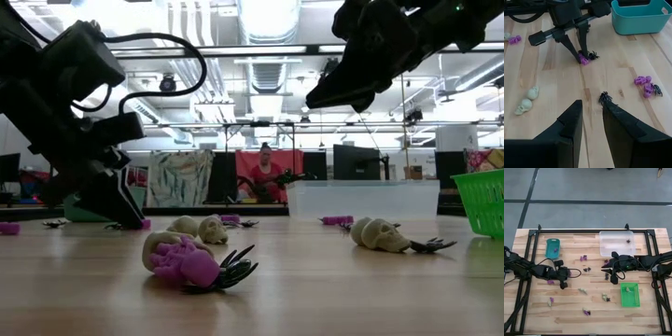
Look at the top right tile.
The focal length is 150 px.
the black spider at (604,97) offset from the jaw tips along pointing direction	6.7 in
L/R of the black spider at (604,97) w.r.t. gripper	Right
